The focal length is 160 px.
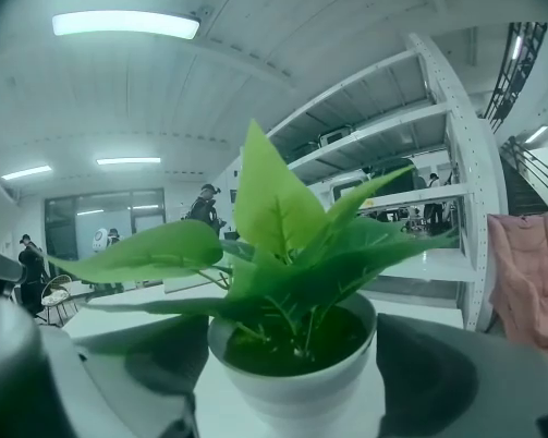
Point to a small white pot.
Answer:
(291,380)

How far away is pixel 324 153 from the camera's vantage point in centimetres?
106.0

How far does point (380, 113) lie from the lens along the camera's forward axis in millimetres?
1184

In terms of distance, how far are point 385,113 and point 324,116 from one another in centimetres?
56.7

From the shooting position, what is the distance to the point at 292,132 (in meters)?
1.50

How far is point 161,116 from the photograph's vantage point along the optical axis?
207.3 centimetres

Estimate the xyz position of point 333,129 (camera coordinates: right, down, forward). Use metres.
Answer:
(0.435, -0.683, 1.113)

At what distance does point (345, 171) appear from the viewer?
1521 millimetres

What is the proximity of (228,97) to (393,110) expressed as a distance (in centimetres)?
208.2

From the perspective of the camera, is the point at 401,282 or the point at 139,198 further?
the point at 139,198

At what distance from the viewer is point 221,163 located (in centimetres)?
401.5

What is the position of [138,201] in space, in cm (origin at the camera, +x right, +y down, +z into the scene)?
(-364.3, -55.9, 379.6)

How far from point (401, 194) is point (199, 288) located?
0.98m

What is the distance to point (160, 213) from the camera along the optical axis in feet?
13.29

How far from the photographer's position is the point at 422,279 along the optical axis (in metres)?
0.60

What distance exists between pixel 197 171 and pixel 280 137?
3624mm

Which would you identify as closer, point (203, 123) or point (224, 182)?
point (203, 123)

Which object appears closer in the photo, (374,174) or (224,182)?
(374,174)
